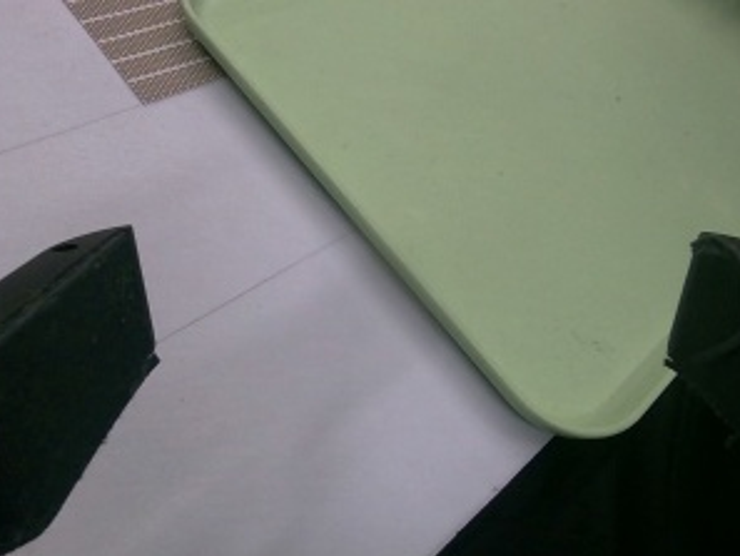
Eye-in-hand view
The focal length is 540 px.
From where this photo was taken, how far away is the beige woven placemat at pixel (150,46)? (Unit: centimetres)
23.0

